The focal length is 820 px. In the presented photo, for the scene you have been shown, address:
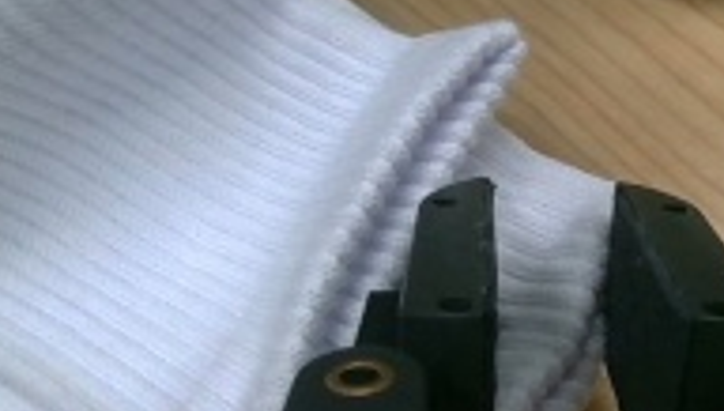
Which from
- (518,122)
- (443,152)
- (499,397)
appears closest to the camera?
(499,397)

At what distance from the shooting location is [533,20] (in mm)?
152

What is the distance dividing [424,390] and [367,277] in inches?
1.57

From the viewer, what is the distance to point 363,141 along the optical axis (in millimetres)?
118

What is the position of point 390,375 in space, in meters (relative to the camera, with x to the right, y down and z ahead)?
(0.003, 0.014, 0.069)

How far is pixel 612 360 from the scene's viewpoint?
92mm

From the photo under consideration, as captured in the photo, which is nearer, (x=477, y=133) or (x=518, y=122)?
(x=477, y=133)

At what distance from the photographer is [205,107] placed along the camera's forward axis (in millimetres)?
127

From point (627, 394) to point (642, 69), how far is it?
0.246 feet

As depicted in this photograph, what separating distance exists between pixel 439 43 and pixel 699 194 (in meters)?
0.049

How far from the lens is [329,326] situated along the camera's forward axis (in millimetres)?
103

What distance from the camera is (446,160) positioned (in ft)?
0.375

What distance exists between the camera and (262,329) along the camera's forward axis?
0.346 feet

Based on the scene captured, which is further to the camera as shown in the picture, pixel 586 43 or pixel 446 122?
pixel 586 43

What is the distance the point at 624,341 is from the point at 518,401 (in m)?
0.014

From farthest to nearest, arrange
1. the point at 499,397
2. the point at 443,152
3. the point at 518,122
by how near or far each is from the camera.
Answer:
the point at 518,122 → the point at 443,152 → the point at 499,397

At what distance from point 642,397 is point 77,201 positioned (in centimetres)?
8.1

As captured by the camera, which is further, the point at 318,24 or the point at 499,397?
the point at 318,24

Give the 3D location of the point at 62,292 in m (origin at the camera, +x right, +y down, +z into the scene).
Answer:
(-0.039, 0.012, 0.115)

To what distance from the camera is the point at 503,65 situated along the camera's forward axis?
12.4cm

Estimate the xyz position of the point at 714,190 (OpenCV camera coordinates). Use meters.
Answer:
(0.058, -0.003, 0.127)

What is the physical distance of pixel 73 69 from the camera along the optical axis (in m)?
0.112

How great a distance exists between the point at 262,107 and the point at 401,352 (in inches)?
2.56
